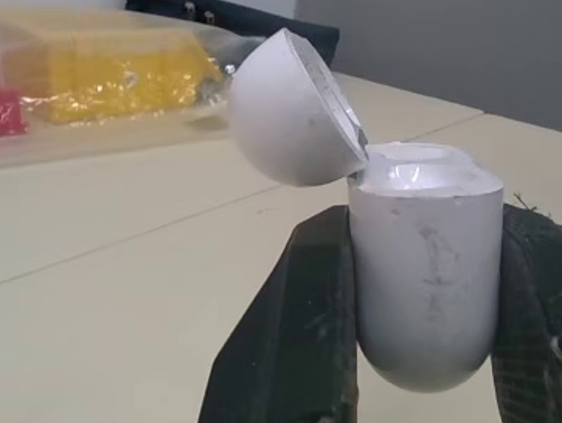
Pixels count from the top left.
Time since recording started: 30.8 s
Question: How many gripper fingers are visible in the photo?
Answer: Two gripper fingers are visible.

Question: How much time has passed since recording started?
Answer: 30.8 s have passed since recording started.

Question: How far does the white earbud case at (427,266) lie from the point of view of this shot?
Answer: 7.3 cm.

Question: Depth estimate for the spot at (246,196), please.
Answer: 41.5 cm.

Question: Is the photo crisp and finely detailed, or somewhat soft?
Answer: The photo is somewhat soft, with little fine detail.

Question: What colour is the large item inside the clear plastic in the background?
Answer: The large item inside the clear plastic is yellow.

